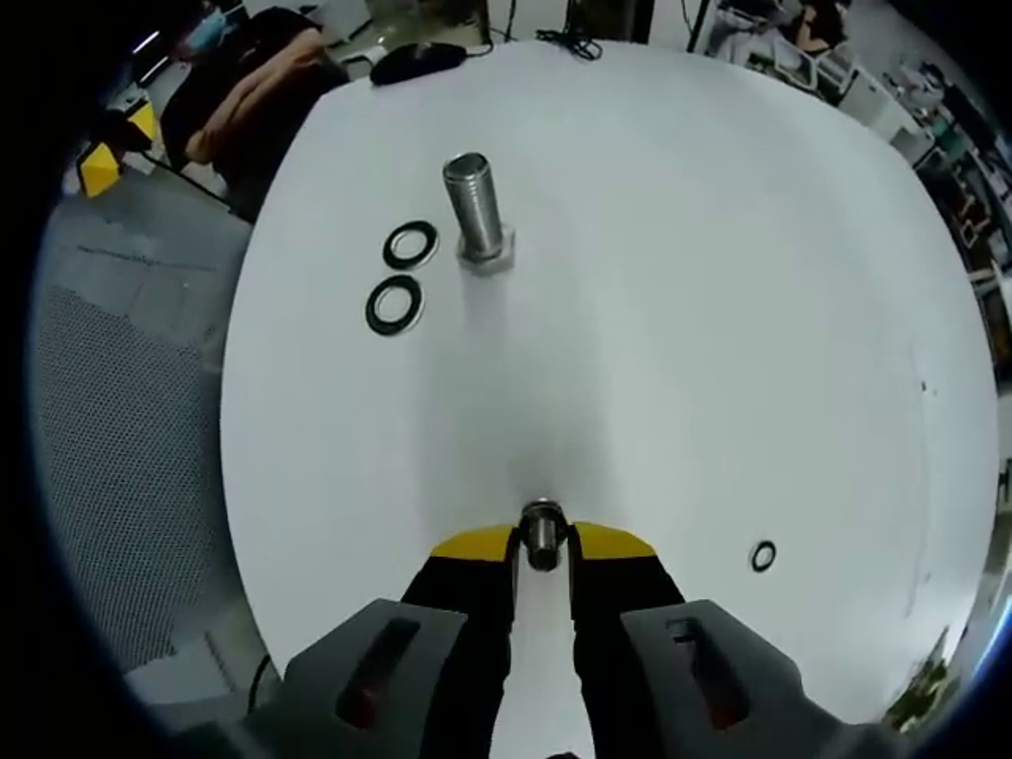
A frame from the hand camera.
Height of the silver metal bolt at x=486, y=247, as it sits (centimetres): 6.8
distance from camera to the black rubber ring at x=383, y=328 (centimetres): 16.8
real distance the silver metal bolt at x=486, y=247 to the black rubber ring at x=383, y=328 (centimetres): 7.0
